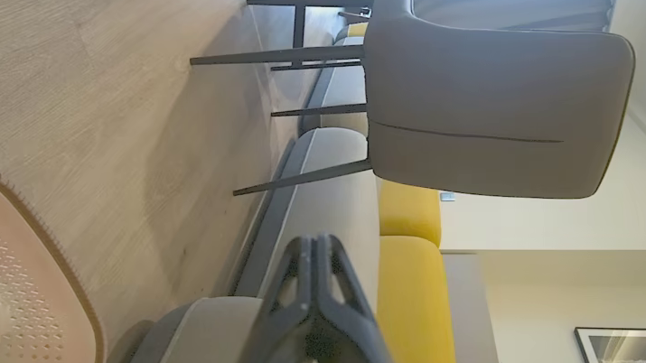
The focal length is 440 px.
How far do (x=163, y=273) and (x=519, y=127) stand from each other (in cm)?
82.4

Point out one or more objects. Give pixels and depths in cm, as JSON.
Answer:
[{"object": "grey chair", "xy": [490, 116], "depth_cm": 98.1}]

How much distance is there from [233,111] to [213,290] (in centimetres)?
51.3

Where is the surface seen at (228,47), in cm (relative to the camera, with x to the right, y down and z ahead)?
(-27.1, -38.4, 126.9)

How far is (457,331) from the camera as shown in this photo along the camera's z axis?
2.450 metres

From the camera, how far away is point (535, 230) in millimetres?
3084

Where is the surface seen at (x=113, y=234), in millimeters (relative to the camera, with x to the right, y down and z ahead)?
(-363, 91, 762)

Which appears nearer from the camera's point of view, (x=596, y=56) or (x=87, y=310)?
(x=87, y=310)

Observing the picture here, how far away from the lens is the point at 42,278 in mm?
451

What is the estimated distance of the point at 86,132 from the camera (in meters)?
0.702

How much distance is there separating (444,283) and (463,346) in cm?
44.3

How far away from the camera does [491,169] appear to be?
1058 millimetres

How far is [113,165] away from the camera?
76.7cm

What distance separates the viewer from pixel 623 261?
2.930 meters

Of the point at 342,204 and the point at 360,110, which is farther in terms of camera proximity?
the point at 360,110

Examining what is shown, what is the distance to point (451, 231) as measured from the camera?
3148 mm

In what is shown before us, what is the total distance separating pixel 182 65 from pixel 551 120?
0.824 m

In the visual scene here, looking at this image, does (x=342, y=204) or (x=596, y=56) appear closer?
(x=596, y=56)
